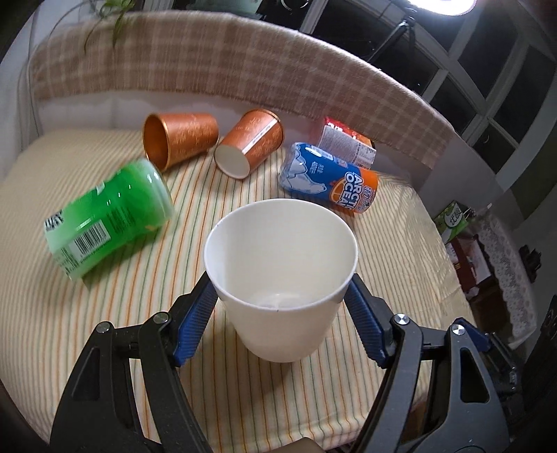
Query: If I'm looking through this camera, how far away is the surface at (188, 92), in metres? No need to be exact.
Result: 0.27 m
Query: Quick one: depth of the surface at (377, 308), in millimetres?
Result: 79 mm
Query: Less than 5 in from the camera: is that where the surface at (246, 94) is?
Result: No
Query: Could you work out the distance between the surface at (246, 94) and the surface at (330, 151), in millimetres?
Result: 158 mm
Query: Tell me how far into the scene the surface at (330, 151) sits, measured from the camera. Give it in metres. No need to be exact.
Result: 0.30 m
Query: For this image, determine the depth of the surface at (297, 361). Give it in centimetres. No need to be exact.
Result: 16 cm
